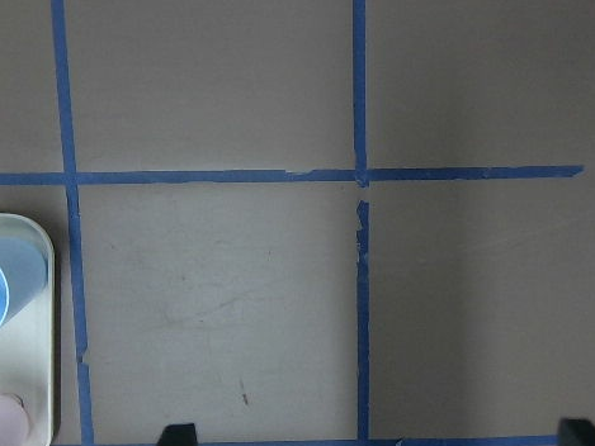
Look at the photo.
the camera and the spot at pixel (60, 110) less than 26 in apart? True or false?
True

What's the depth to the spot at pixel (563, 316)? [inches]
20 in, roughly.

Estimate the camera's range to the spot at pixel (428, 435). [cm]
Around 52 cm.

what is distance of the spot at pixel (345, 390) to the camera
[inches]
About 20 in.

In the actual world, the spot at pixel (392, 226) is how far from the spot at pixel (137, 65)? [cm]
I get 25 cm.

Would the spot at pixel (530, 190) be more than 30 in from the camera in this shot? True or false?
False

